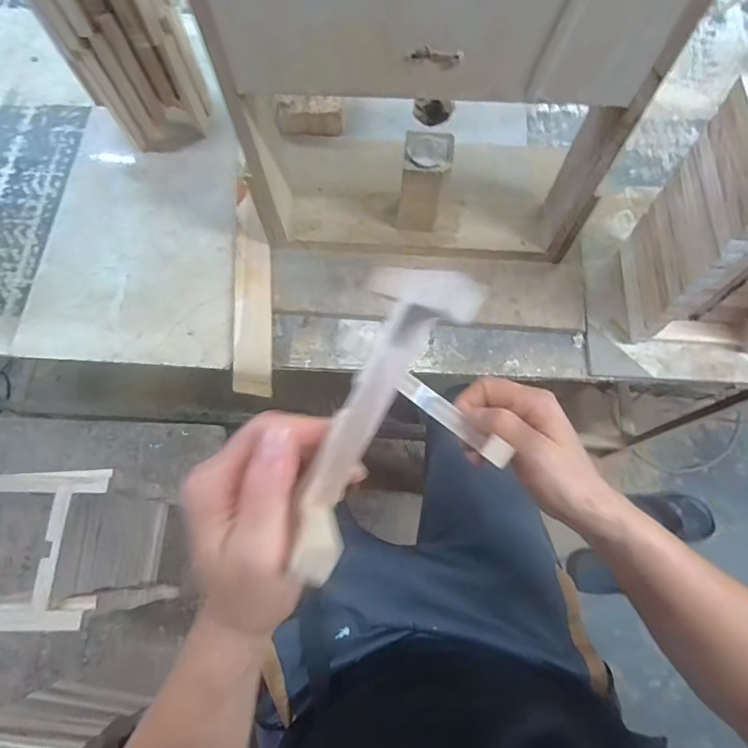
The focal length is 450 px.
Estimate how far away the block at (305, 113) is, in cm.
69.7
